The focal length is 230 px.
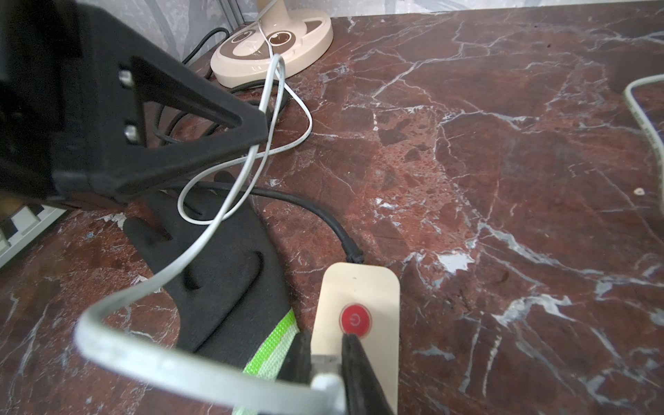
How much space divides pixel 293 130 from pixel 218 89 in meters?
0.16

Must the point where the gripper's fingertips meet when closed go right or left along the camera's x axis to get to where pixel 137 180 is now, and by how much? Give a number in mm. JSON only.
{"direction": "left", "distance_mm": 75}

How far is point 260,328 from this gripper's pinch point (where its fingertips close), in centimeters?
7.3

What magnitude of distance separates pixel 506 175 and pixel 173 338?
284 mm

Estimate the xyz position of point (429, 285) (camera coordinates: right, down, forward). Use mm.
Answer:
(70, 48, 155)

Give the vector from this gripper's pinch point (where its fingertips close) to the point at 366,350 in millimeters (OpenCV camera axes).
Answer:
(21, 16, 23)

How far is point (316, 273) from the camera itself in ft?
0.58

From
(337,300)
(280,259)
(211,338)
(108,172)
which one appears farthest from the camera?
(280,259)

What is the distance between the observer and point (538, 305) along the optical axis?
13.6cm

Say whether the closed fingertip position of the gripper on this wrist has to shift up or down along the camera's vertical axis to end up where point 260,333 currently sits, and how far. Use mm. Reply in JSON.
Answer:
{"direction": "down", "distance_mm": 23}

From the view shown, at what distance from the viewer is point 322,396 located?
65 millimetres

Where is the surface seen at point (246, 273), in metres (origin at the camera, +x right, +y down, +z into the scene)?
(-0.055, 0.042, 0.165)

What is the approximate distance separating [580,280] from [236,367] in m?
0.21

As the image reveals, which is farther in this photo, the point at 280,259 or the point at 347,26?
the point at 347,26

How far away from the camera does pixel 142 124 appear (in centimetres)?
10.1

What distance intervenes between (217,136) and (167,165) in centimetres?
2.8

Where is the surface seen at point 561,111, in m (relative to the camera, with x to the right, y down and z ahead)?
(0.211, -0.081, 0.207)

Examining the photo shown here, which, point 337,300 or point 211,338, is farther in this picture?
point 211,338

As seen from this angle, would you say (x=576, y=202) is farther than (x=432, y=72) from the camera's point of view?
No

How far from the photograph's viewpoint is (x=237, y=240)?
19.5cm

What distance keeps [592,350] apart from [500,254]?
0.06 m

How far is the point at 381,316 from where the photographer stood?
0.12m

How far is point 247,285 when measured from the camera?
164 millimetres

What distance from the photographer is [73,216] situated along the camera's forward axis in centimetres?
28.9

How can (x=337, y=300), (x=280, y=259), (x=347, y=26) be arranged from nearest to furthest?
(x=337, y=300), (x=280, y=259), (x=347, y=26)

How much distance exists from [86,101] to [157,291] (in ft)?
0.54

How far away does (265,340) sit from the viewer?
0.15 m
